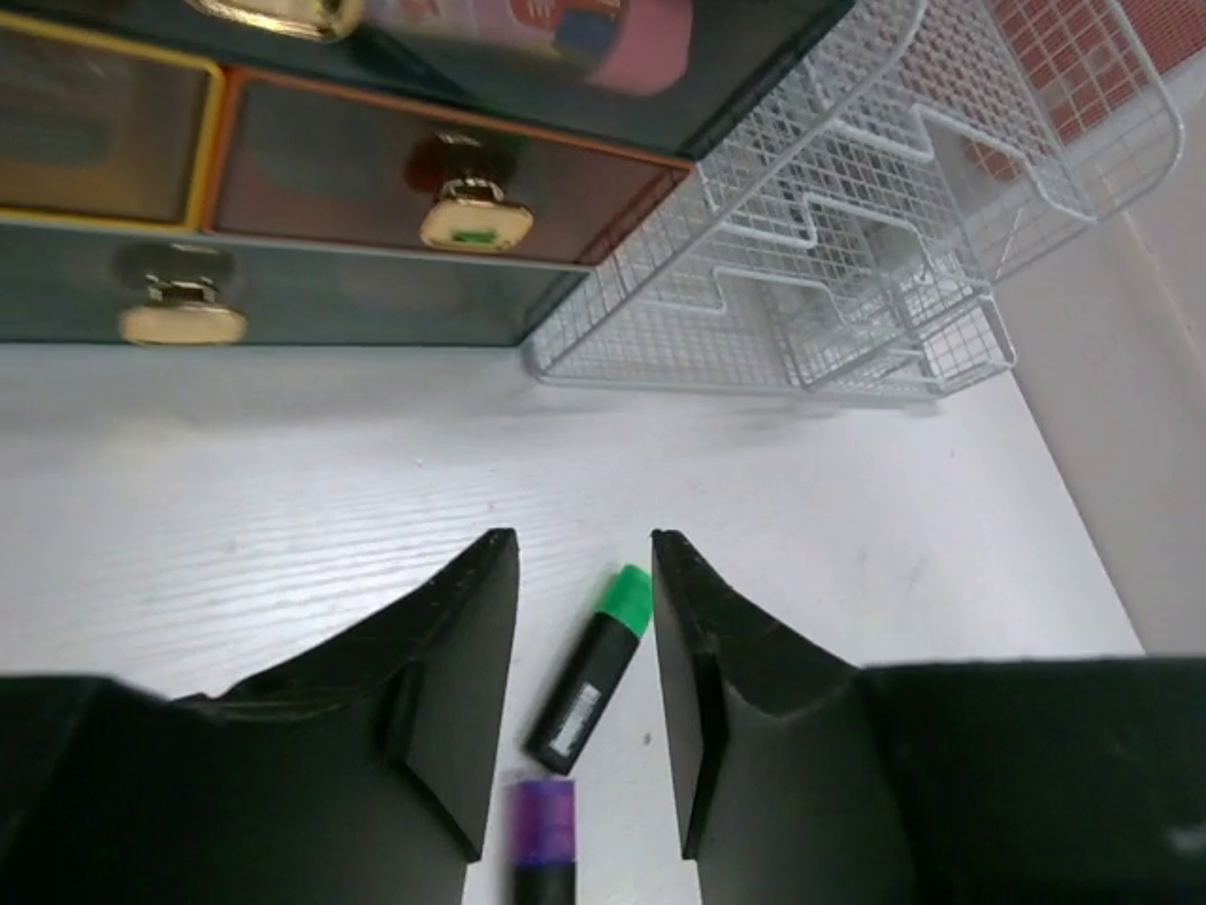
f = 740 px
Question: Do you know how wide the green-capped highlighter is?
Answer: approx. 1.1 inches

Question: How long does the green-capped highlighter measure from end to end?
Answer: approx. 4.2 inches

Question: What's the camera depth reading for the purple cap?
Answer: approx. 11.7 inches

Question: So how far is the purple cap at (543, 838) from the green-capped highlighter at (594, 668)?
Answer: approx. 2.9 inches

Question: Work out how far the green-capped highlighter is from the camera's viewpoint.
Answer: approx. 13.4 inches

